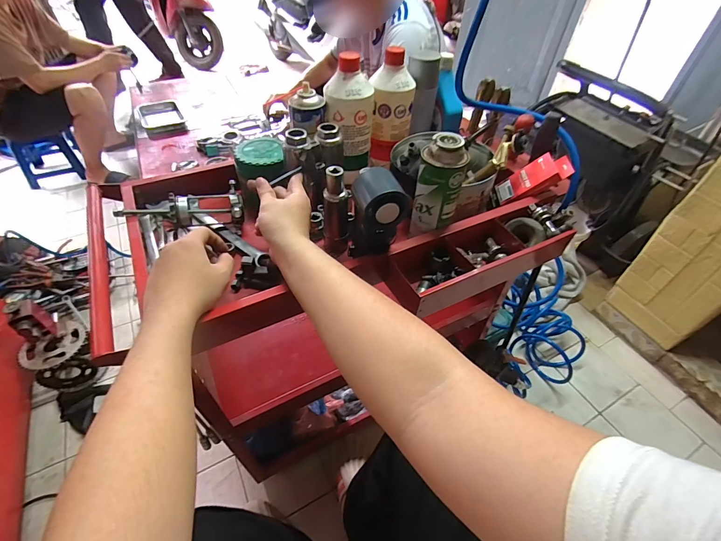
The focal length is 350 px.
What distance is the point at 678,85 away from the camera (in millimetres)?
2007

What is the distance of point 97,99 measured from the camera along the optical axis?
1.639m

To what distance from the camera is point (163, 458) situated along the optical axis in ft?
0.810

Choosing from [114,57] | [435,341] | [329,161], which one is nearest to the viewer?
[435,341]

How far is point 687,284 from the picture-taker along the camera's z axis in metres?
1.067

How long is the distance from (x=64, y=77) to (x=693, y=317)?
258.0cm

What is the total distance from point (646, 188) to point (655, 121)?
0.245m

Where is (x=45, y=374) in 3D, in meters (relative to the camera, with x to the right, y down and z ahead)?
(-0.911, 0.300, 1.022)

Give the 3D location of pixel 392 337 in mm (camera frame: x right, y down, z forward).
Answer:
(29, 61, 321)

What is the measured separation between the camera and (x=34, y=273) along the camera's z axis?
1347 mm

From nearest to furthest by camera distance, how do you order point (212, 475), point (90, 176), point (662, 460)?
1. point (662, 460)
2. point (212, 475)
3. point (90, 176)

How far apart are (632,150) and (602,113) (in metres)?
0.188

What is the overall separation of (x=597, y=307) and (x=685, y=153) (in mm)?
719

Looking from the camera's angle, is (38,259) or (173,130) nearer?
(38,259)

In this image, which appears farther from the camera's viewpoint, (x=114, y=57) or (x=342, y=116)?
(x=114, y=57)

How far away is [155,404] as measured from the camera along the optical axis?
27.4 cm

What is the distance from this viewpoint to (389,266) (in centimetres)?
50.0

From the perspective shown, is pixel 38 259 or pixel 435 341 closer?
pixel 435 341

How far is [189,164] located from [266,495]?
146.4cm

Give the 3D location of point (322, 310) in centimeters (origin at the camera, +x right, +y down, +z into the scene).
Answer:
(-4.0, 4.3, 37.5)

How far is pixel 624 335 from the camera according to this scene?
1.289 meters

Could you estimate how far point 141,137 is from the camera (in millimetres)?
1933

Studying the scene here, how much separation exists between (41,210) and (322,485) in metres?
1.961
